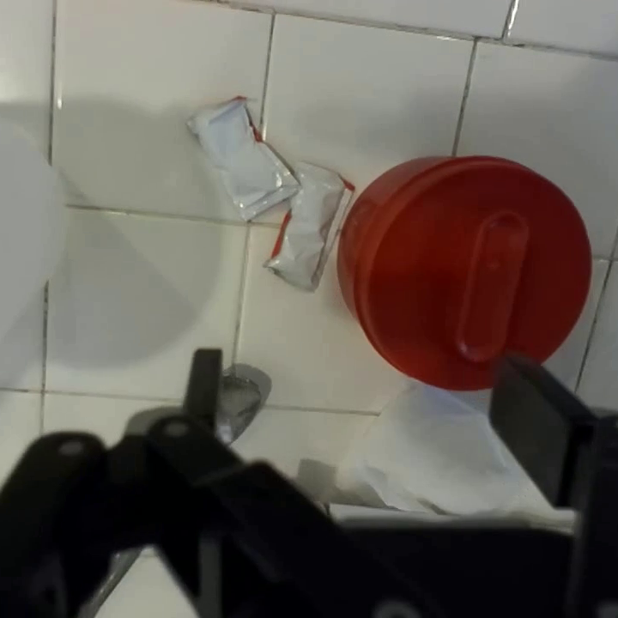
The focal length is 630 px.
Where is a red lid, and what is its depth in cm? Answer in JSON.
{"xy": [471, 275], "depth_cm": 30.1}
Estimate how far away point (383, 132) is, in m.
0.349
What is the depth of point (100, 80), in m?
0.328
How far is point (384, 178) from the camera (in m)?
0.346
